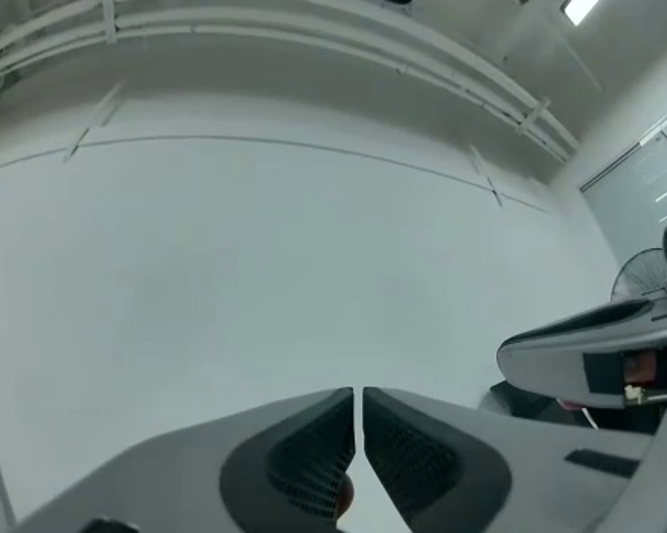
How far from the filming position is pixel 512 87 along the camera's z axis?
1247 millimetres

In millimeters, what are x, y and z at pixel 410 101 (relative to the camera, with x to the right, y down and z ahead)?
(666, -1521, 1776)

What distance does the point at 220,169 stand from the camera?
0.910 m

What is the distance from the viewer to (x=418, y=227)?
1.019 meters

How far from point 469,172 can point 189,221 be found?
1.728 meters

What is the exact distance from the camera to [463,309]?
866 mm

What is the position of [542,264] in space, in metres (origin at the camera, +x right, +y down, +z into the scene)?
(1.412, -0.029, 1.198)

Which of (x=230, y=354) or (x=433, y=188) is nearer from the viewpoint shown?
(x=230, y=354)

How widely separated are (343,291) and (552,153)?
2.735 meters

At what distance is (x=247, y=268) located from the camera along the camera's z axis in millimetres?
740

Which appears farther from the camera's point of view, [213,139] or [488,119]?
[488,119]

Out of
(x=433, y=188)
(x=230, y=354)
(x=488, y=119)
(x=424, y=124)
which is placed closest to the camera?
(x=230, y=354)

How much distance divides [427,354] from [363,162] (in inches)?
38.53

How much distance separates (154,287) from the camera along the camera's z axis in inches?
25.12

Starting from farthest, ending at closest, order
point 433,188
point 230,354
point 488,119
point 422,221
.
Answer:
1. point 488,119
2. point 433,188
3. point 422,221
4. point 230,354

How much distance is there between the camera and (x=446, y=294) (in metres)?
0.880

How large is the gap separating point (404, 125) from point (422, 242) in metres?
1.083

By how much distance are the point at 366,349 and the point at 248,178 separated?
31.96 inches

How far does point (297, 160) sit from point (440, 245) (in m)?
0.783

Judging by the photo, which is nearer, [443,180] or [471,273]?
[471,273]

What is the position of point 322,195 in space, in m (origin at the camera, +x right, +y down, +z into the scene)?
(-0.051, -0.304, 0.968)

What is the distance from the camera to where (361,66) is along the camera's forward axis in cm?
150.6

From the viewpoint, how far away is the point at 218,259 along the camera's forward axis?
0.732 metres
